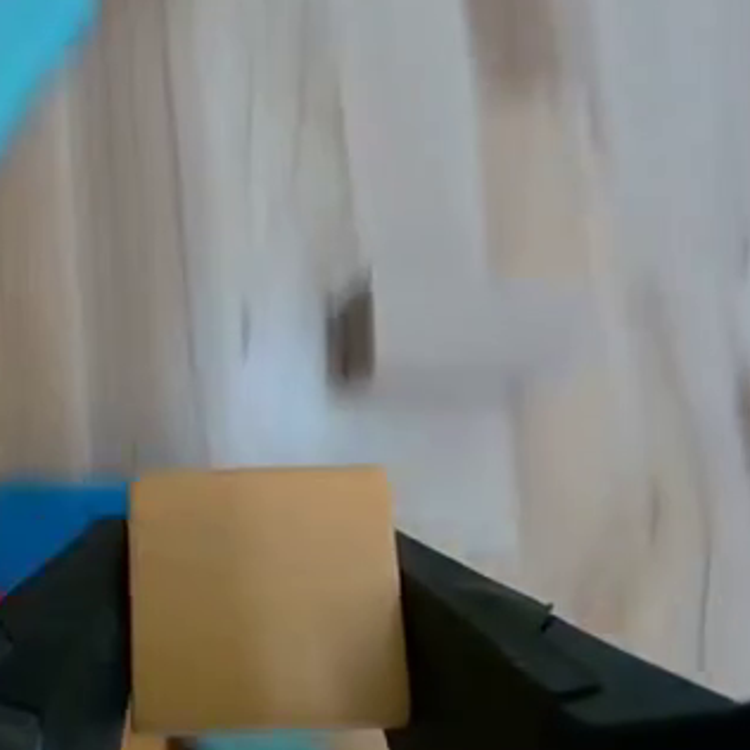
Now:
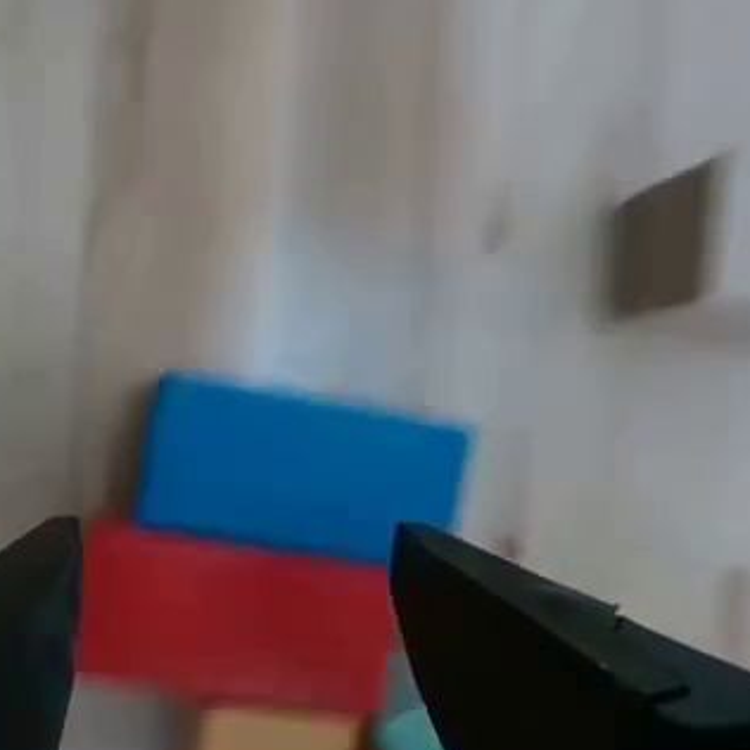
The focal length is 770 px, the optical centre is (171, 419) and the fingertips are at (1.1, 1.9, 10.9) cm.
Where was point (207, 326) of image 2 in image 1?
[38, 438]
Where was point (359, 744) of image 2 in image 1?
[169, 747]
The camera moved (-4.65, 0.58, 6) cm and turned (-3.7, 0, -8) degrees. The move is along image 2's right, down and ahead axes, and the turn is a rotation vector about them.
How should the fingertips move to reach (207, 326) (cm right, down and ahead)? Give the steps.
Same point in image 1: (38, 438)
Lens distortion: small
With the camera's turn undone = (38, 438) rotated by (3.7, 0, 8) degrees = (40, 370)
Parallax in x = 40 - 207 = -167 px
Pixels from centre = 40 - 171 = -131 px
Depth = (focal length * move right - pixels from centre * move ahead) / parallax = (770 * (-4.65) - (-131) * 6) / (-167) = (-3580.5 - (-786)) / (-167) = -2794.5 / (-167) = 16.7 cm
Right of the camera = (x - centre x) * depth / focal length = (207 - 171) * 16.7 / 770 = 0.8 cm
Down from the camera = (y - centre y) * depth / focal length = (326 - 419) * 16.7 / 770 = -2.0 cm
From the fingertips = (right, down, depth) - fingertips = (0.8, -2.0, 16.7) - (1.1, 1.9, 10.9) = (-0.3, -3.9, 5.8) cm
Between the fingers? no
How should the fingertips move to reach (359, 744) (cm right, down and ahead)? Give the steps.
Same point in image 1: (169, 747)
Lens distortion: small
With the camera's turn undone = (169, 747) rotated by (3.7, 0, 8) degrees = (128, 687)
Parallax in x = 128 - 359 = -231 px
Pixels from centre = 128 - 171 = -43 px
Depth = (focal length * move right - pixels from centre * move ahead) / parallax = (770 * (-4.65) - (-43) * 6) / (-231) = (-3580.5 - (-258)) / (-231) = -3322.5 / (-231) = 14.4 cm
Right of the camera = (x - centre x) * depth / focal length = (359 - 171) * 14.4 / 770 = 3.5 cm
Down from the camera = (y - centre y) * depth / focal length = (744 - 419) * 14.4 / 770 = 6.1 cm
From the fingertips = (right, down, depth) - fingertips = (3.5, 6.1, 14.4) - (1.1, 1.9, 10.9) = (2.4, 4.2, 3.5) cm
Between the fingers? no
